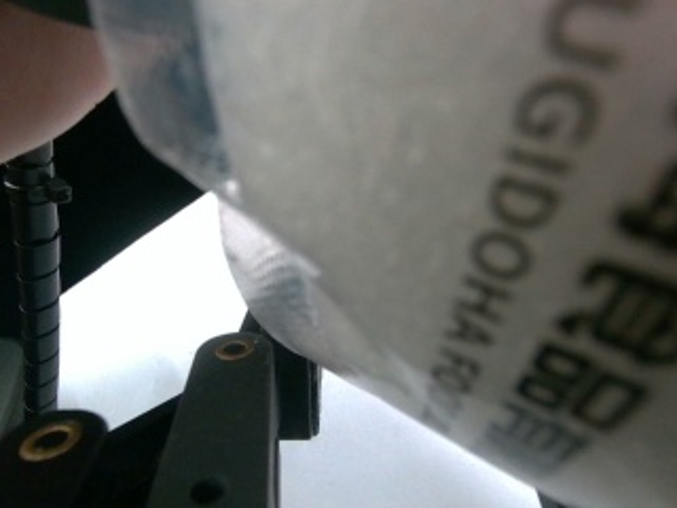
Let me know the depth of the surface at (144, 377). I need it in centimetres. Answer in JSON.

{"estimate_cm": 28.4}

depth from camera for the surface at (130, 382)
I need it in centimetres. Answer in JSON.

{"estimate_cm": 28.5}

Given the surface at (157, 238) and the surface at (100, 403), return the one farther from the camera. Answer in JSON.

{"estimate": "surface at (157, 238)"}

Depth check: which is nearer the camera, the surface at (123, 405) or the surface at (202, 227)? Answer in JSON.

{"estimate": "surface at (123, 405)"}

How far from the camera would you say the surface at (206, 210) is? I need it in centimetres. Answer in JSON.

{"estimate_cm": 38.1}

